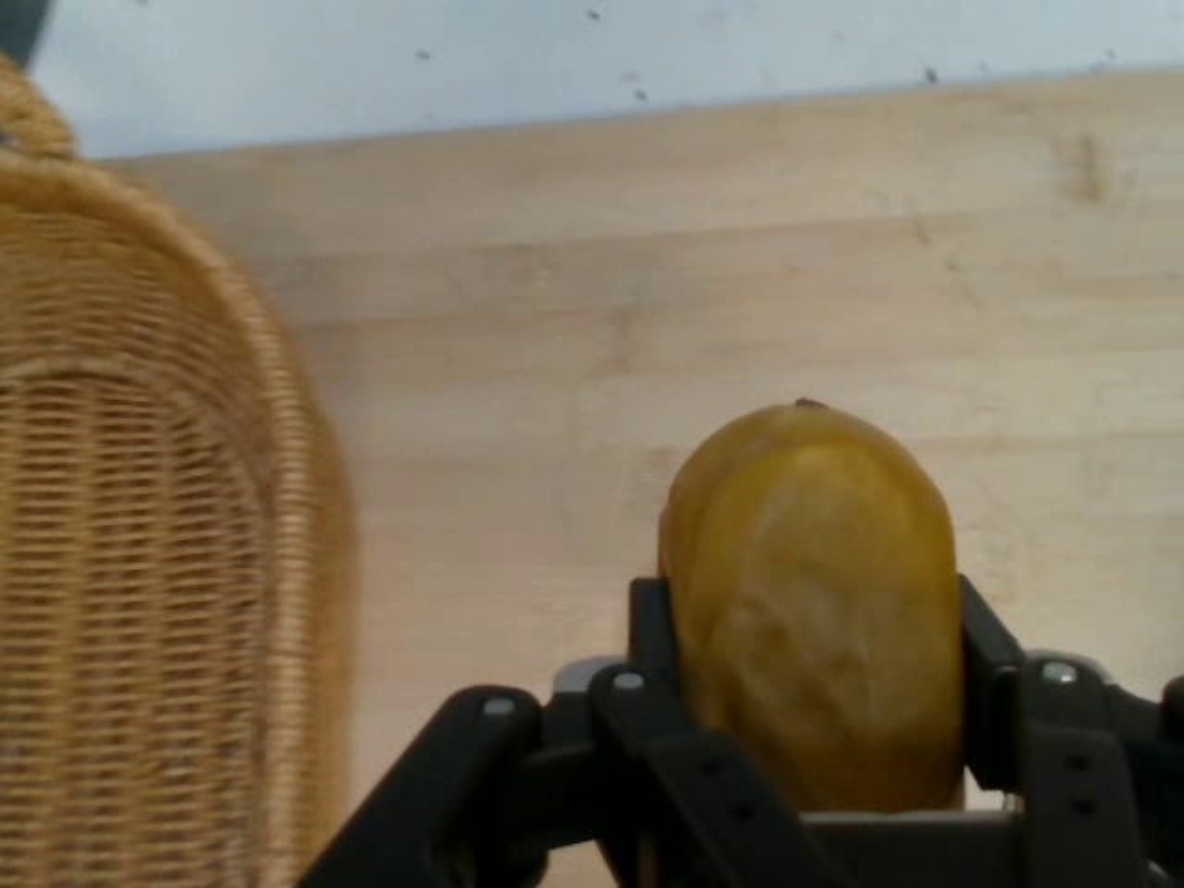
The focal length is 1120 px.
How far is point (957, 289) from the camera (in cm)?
34.2
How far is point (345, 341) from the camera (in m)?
0.380
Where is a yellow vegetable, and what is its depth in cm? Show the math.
Position in the image: (814, 604)
Edge pixels: (672, 615), (959, 601)
Size in pixels = √((959 − 672)² + (615 − 601)²) = 287 px
Actual size ≈ 3.9 cm
Depth = focal length × actual size / size in pixels = 1120 × 3.9 / 287 = 15.2 cm
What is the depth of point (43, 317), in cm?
38.0
